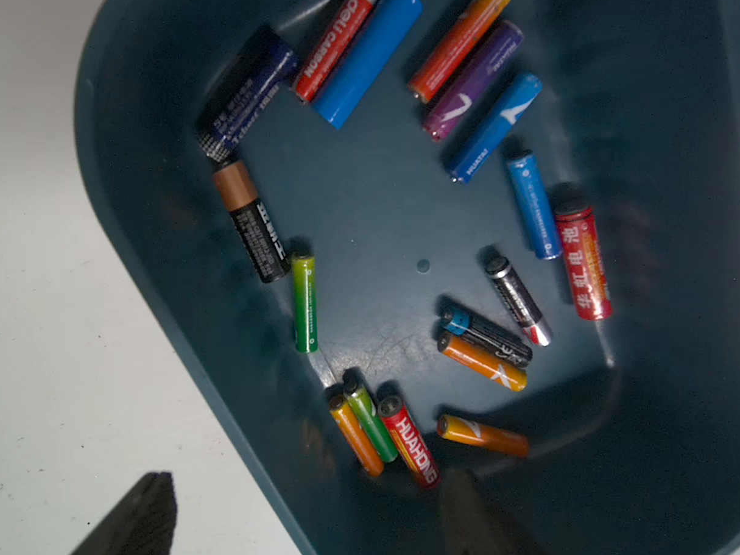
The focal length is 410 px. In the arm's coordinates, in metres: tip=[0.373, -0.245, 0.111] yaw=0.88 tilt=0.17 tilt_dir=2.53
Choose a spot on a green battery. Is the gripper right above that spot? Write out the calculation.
Green battery: pixel (300, 262)
Going straight down, the gripper lands at: (316, 316)
Offset right in the image ≈ -0.007 m
Offset up in the image ≈ 0.024 m
Image right, in the arm's axes = (cos(yaw), sin(yaw)) = (cos(0.88), sin(0.88)) = (0.637, 0.771)
Image up, in the arm's axes = (-sin(yaw), cos(yaw)) = (-0.771, 0.637)
Move = offset right × image right + offset up × image up = -0.007 × (0.637, 0.771) + 0.024 × (-0.771, 0.637) = (-0.023, 0.010) m
Target = tip + move = (0.373, -0.245) + (-0.023, 0.010) = (0.350, -0.235) m
Length of the move = √((-0.023)² + 0.010²) = 0.025 m
Lined up (within 0.02 m)? 0.025 ≥ 0.02, so no
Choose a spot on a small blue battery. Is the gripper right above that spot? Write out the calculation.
Small blue battery: pixel (398, 11)
Going straight down, the gripper lands at: (316, 316)
Offset right in the image ≈ 0.028 m
Offset up in the image ≈ 0.111 m
Image right, in the arm's axes = (cos(yaw), sin(yaw)) = (cos(0.88), sin(0.88)) = (0.637, 0.771)
Image up, in the arm's axes = (-sin(yaw), cos(yaw)) = (-0.771, 0.637)
Move = offset right × image right + offset up × image up = 0.028 × (0.637, 0.771) + 0.111 × (-0.771, 0.637) = (-0.068, 0.092) m
Target = tip + move = (0.373, -0.245) + (-0.068, 0.092) = (0.305, -0.153) m
Length of the move = √((-0.068)² + 0.092²) = 0.114 m
Lined up (within 0.02 m)? 0.114 ≥ 0.02, so no
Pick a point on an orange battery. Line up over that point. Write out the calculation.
Orange battery: pixel (491, 0)
Going straight down, the gripper lands at: (316, 316)
Offset right in the image ≈ 0.060 m
Offset up in the image ≈ 0.114 m
Image right, in the arm's axes = (cos(yaw), sin(yaw)) = (cos(0.88), sin(0.88)) = (0.637, 0.771)
Image up, in the arm's axes = (-sin(yaw), cos(yaw)) = (-0.771, 0.637)
Move = offset right × image right + offset up × image up = 0.060 × (0.637, 0.771) + 0.114 × (-0.771, 0.637) = (-0.050, 0.119) m
Target = tip + move = (0.373, -0.245) + (-0.050, 0.119) = (0.323, -0.126) m
Length of the move = √((-0.050)² + 0.119²) = 0.129 m
Already lined up (within 0.02 m)? 0.129 ≥ 0.02, so no
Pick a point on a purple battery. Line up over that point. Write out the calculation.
Purple battery: pixel (483, 69)
Going straight down, the gripper lands at: (316, 316)
Offset right in the image ≈ 0.060 m
Offset up in the image ≈ 0.094 m
Image right, in the arm's axes = (cos(yaw), sin(yaw)) = (cos(0.88), sin(0.88)) = (0.637, 0.771)
Image up, in the arm's axes = (-sin(yaw), cos(yaw)) = (-0.771, 0.637)
Move = offset right × image right + offset up × image up = 0.060 × (0.637, 0.771) + 0.094 × (-0.771, 0.637) = (-0.034, 0.106) m
Target = tip + move = (0.373, -0.245) + (-0.034, 0.106) = (0.339, -0.139) m
Length of the move = √((-0.034)² + 0.106²) = 0.111 m
Already lined up (within 0.02 m)? 0.111 ≥ 0.02, so no
